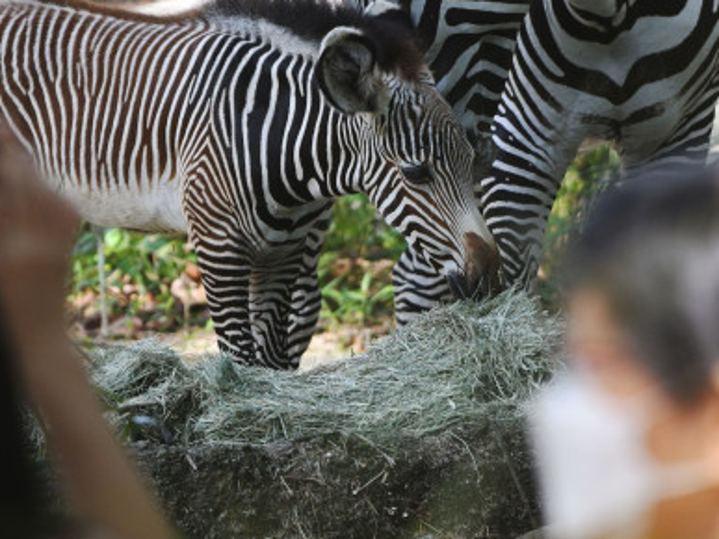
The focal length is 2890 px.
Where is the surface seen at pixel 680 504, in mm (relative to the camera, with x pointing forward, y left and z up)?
(2881, -319, -233)

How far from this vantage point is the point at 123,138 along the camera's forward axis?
33.0ft

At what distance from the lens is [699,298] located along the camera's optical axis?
108 inches

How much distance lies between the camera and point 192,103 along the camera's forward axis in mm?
9662

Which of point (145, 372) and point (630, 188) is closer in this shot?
point (630, 188)

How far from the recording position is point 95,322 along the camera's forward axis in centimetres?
1295

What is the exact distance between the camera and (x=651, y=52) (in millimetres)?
8909

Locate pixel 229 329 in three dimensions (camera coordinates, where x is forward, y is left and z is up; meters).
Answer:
(9.55, 0.43, -0.20)

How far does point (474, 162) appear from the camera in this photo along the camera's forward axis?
8872mm

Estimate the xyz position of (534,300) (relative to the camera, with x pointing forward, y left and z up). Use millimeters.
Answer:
(8633, -521, -91)

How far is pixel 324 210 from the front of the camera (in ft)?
32.7

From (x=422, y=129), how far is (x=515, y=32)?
641 mm

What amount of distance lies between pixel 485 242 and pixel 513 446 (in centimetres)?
160

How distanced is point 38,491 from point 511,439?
4.15 meters

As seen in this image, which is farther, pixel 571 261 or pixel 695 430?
pixel 571 261

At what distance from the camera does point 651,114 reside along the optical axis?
29.6 feet

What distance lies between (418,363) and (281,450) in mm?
1264

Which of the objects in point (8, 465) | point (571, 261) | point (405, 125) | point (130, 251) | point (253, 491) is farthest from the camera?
point (130, 251)

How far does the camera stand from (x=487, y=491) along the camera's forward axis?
670 cm

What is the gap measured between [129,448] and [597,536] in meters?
3.53

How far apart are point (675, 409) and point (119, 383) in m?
4.48

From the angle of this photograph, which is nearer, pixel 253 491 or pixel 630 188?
pixel 630 188

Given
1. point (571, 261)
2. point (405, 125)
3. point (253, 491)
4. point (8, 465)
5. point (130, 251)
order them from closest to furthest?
point (8, 465), point (571, 261), point (253, 491), point (405, 125), point (130, 251)
